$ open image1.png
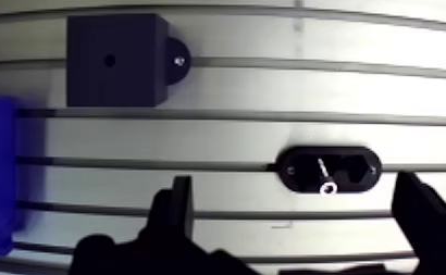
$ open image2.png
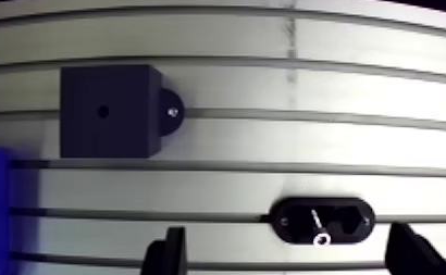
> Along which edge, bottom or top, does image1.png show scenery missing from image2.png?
Bottom
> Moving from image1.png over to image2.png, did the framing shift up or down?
Up
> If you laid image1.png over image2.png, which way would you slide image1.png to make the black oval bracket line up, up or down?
Down
